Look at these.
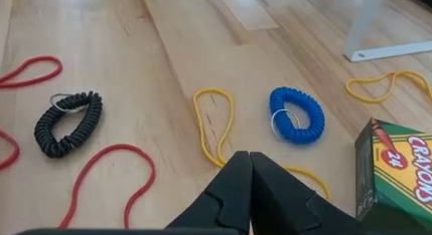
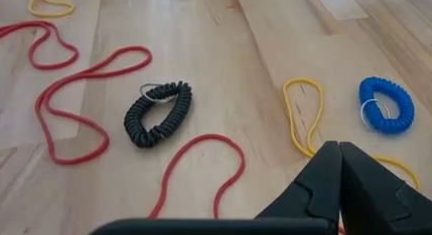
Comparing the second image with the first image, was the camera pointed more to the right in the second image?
No
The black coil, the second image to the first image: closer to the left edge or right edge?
Left edge
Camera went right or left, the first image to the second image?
Left
